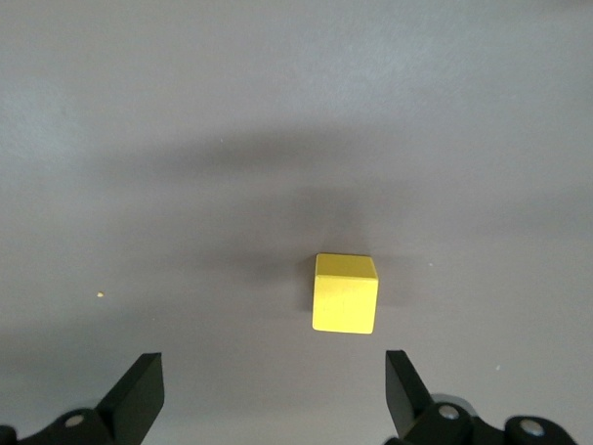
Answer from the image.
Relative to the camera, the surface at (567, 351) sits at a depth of 0.352m.
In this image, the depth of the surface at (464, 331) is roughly 0.353m.
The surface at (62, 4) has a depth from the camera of 0.294m.
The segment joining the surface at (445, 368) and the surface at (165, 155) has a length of 0.328m.
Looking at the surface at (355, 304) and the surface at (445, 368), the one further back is the surface at (445, 368).
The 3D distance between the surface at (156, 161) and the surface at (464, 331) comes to 0.320m.
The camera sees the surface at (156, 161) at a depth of 0.325m.
